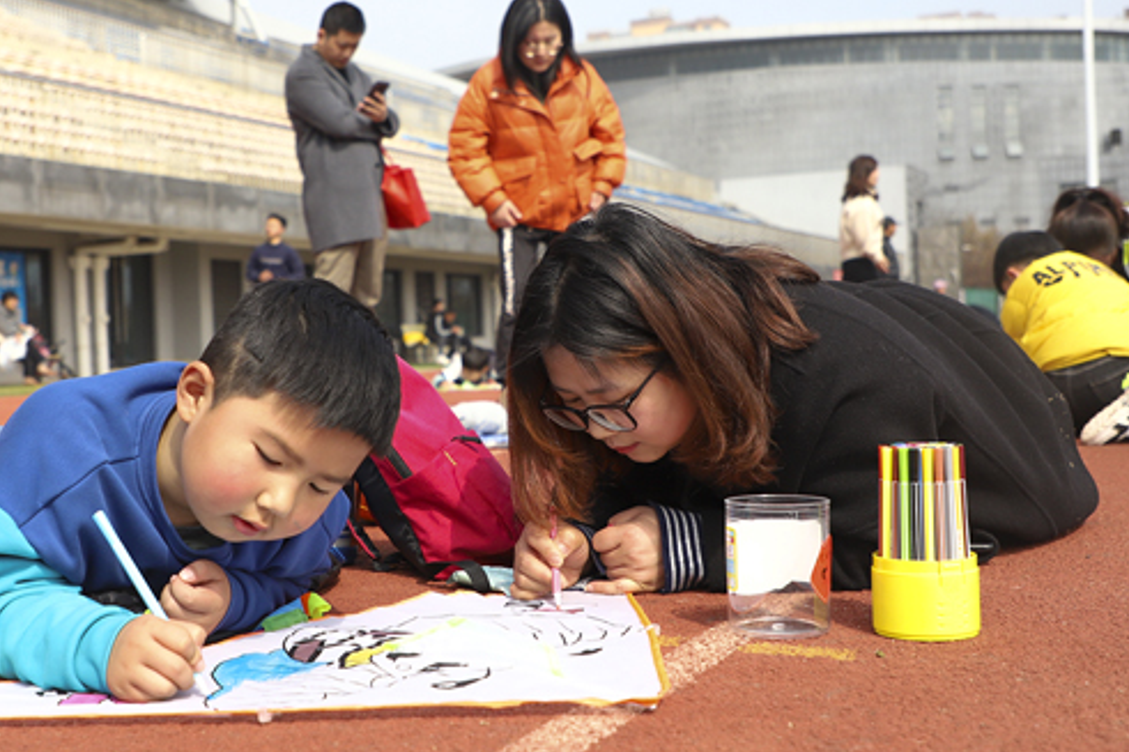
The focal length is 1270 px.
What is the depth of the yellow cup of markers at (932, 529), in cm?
223.0
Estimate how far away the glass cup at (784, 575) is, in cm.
234.2
